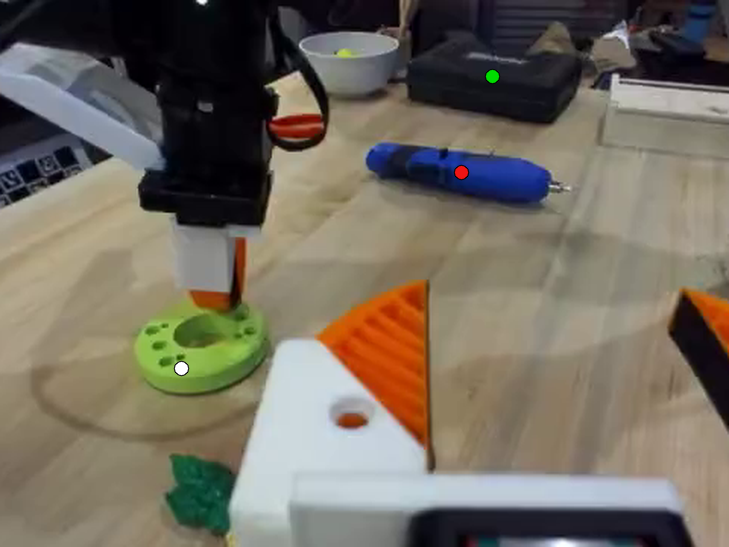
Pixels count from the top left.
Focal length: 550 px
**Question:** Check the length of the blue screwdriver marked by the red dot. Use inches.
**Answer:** 9.1

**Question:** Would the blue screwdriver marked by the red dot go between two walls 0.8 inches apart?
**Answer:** No

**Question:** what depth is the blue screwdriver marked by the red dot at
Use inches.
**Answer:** 23.0

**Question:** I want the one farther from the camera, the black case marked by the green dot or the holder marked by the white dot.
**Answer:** black case

